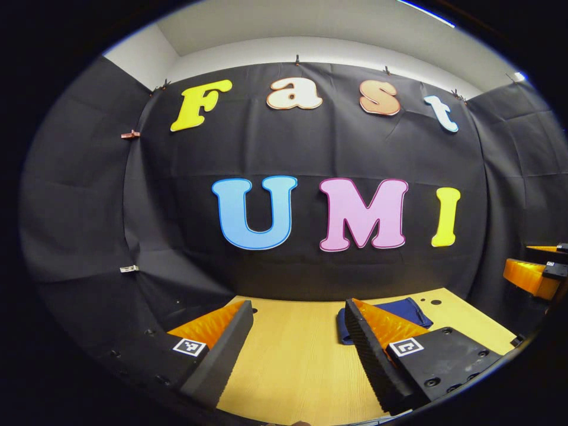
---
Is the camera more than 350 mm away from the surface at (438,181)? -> Yes.
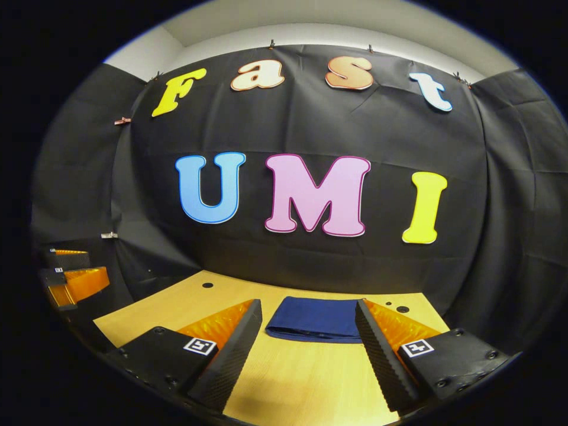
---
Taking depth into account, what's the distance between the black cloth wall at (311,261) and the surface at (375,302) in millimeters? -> 329
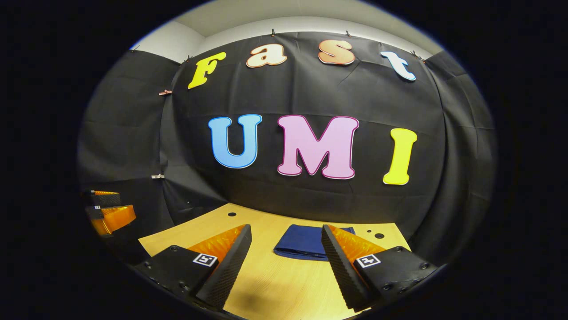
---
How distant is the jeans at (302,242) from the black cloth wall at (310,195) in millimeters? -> 257
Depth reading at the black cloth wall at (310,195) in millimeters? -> 661
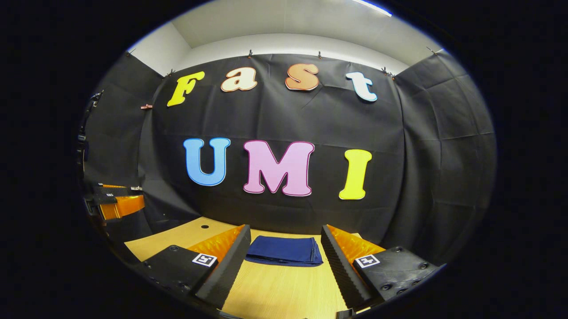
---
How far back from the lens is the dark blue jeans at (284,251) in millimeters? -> 545
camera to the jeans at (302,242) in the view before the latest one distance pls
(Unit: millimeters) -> 502
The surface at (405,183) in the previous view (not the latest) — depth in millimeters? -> 503
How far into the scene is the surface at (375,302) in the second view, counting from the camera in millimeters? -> 612
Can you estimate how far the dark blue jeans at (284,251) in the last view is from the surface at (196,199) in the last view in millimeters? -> 649
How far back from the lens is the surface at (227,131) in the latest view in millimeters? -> 713
